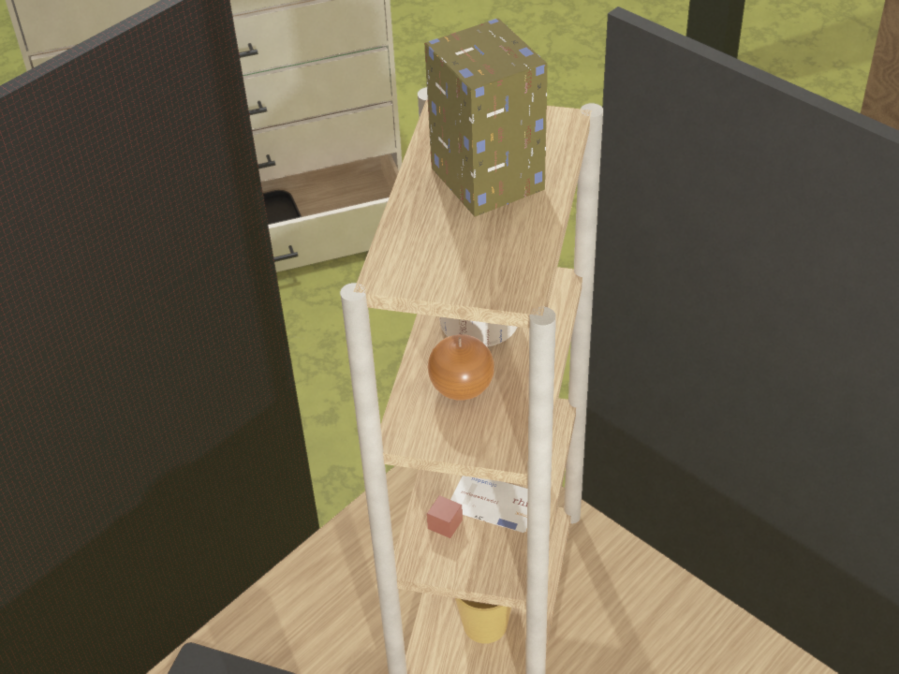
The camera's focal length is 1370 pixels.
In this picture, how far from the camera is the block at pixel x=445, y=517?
1.37 m
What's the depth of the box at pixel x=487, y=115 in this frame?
1.07 m
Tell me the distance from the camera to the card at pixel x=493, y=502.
1.41 m
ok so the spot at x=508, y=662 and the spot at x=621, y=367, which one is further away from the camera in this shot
The spot at x=621, y=367
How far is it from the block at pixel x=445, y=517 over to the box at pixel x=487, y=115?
0.47 m
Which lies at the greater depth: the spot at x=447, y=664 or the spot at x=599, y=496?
The spot at x=599, y=496
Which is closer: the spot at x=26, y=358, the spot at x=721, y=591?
The spot at x=26, y=358
